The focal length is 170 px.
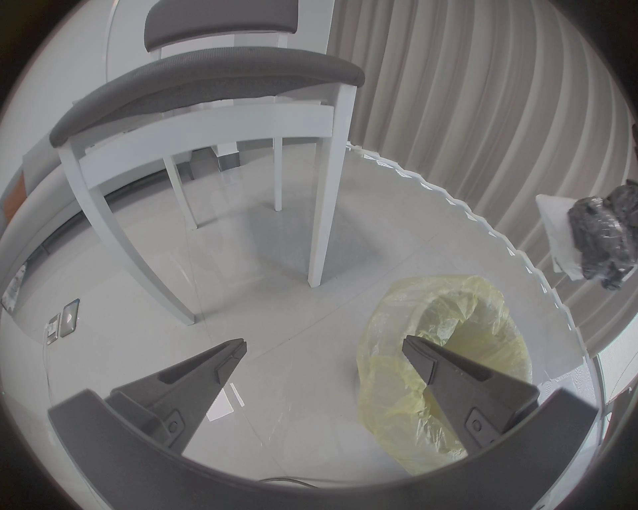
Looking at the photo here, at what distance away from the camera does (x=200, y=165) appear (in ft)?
3.26

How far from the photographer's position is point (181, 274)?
43.1cm

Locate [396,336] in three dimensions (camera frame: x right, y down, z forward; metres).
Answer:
(0.078, 0.082, 0.156)

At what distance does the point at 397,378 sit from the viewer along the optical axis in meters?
0.13

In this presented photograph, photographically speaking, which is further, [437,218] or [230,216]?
[437,218]

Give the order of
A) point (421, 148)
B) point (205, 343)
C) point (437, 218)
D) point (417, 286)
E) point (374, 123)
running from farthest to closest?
point (374, 123)
point (421, 148)
point (437, 218)
point (205, 343)
point (417, 286)

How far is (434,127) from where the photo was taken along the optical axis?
36.46 inches

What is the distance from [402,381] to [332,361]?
25.2 centimetres

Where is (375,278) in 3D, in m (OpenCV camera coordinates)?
(0.170, 0.070, 0.503)

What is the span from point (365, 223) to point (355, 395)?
0.59 meters

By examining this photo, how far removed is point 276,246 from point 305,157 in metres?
0.95

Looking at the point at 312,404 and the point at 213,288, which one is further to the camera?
the point at 213,288

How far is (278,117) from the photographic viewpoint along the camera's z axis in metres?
0.15

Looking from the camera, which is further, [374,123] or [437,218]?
[374,123]

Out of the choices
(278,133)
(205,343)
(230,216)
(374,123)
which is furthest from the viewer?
(374,123)

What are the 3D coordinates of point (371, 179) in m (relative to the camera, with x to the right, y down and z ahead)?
(0.339, -0.494, 1.033)

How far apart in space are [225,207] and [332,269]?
52.7 centimetres

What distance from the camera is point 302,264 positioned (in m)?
0.51

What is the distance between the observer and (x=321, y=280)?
0.48 m

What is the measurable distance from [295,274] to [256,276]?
0.366 ft

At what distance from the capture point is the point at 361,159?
131.7cm

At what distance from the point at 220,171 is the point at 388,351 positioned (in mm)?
1199

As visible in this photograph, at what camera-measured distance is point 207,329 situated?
1.133ft
